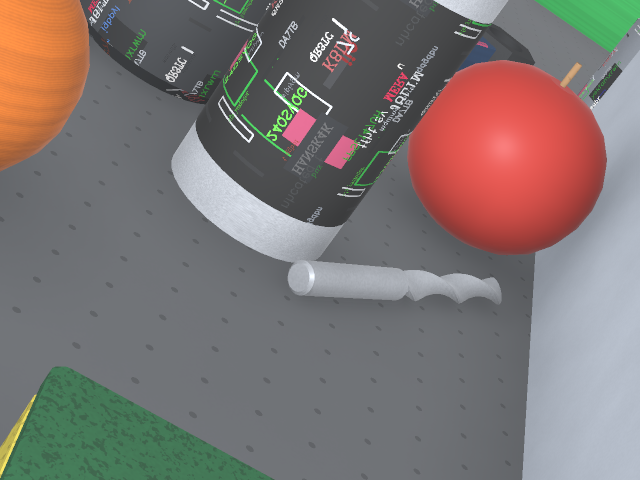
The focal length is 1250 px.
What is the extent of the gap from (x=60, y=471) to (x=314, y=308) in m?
0.171

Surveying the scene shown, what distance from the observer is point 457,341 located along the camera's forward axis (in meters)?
0.406

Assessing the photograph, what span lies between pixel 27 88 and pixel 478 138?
20.4 cm

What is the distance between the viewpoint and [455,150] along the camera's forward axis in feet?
1.467

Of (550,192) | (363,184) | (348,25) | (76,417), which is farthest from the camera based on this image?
(550,192)

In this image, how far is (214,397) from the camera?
29.9 centimetres

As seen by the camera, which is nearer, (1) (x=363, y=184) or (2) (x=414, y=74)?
(2) (x=414, y=74)

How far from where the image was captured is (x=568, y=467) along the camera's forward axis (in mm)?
329

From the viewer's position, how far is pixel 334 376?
0.341 metres

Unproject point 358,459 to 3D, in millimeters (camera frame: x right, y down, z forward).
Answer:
(10, 55, 314)

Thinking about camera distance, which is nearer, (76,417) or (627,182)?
(76,417)

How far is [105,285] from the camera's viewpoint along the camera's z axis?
12.23 inches

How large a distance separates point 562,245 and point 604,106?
0.402 ft

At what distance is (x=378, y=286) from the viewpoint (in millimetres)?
385

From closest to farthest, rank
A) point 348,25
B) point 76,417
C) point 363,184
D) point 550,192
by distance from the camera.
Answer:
1. point 76,417
2. point 348,25
3. point 363,184
4. point 550,192

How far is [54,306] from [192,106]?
0.157 metres

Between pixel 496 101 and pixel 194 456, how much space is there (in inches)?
9.94

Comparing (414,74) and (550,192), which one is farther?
(550,192)

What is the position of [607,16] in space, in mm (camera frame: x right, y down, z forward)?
(240, -187, 1044)

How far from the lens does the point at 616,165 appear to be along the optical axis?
491mm

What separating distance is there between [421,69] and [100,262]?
4.15 inches

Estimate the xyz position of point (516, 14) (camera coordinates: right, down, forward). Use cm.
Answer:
(14.8, -17.0, 94.2)

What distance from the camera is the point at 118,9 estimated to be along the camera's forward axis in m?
0.416
